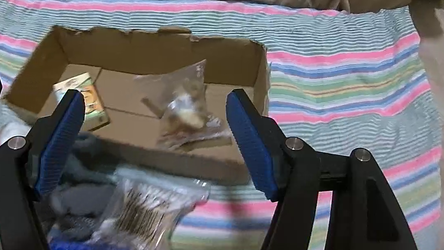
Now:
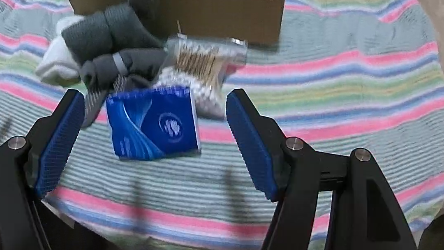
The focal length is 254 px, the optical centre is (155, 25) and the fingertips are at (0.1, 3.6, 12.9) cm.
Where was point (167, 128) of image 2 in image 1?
out of view
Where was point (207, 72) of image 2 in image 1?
[153, 229]
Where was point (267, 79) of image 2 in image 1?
[230, 219]
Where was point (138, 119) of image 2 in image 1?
out of view
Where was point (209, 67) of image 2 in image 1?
[156, 224]
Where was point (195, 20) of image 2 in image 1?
[147, 158]
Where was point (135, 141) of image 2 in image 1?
out of view
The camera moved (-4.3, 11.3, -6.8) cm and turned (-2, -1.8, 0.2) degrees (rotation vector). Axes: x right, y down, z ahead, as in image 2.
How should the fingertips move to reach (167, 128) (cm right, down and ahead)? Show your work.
Same point in image 1: out of view, so can't triangulate
Depth by eye ≈ 19.5 cm
Right of the camera ≈ 1.0 cm
Down from the camera ≈ 8.4 cm
Offset = (right, down, depth) − fingertips = (1.0, 8.4, 19.5) − (0.1, 3.6, 12.9) = (0.9, 4.8, 6.6) cm
Between the fingers? no
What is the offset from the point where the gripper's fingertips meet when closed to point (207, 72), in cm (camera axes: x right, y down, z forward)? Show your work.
Same point in image 1: (153, 229)
Lens distortion: too large to triangulate
Depth by eye ≈ 22.1 cm
Right of the camera = (x − centre x) × depth ÷ focal length = (207 − 155) × 22.1 ÷ 254 = 4.5 cm
Down from the camera = (y − centre y) × depth ÷ focal length = (72 − 25) × 22.1 ÷ 254 = 4.1 cm
Offset = (right, down, depth) − fingertips = (4.5, 4.1, 22.1) − (0.1, 3.6, 12.9) = (4.4, 0.5, 9.2) cm
Between the fingers? no
